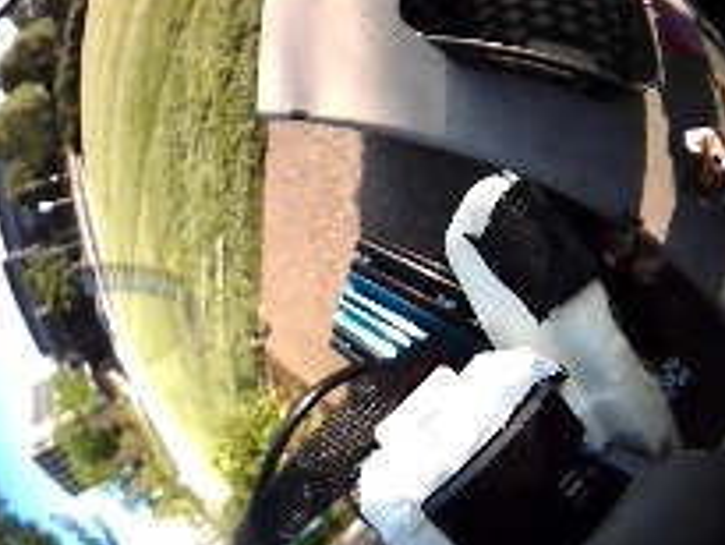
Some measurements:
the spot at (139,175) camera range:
2539 mm
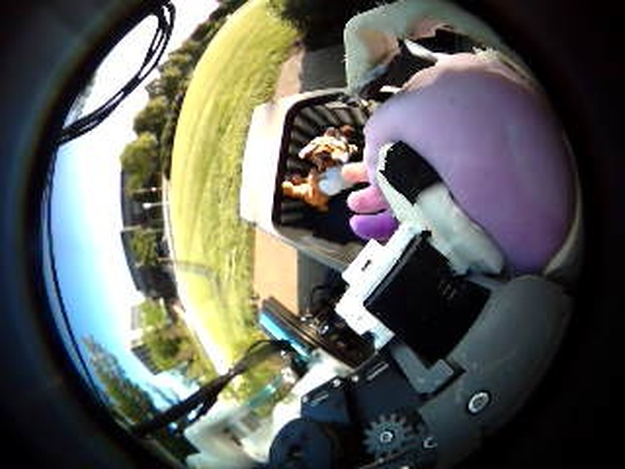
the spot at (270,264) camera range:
1600 mm
